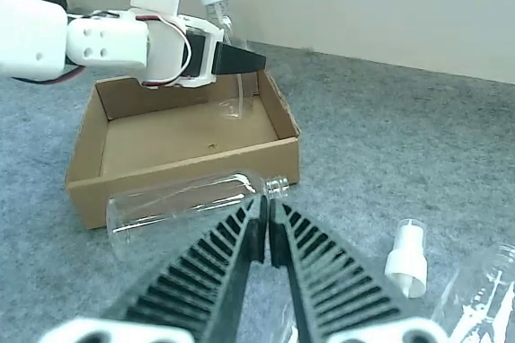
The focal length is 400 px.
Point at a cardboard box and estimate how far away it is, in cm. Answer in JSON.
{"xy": [142, 138], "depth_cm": 35.7}
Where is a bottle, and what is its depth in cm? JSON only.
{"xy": [488, 304], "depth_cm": 21.8}
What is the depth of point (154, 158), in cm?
33.5
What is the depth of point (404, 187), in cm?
29.7
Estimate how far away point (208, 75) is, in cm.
29.7
